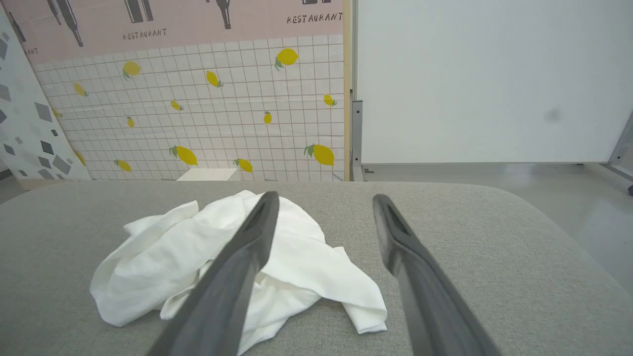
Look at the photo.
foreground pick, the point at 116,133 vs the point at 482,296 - The point at 482,296
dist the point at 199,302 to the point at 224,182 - 46.1 cm
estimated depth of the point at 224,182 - 49.4 cm
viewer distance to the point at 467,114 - 99.6 cm
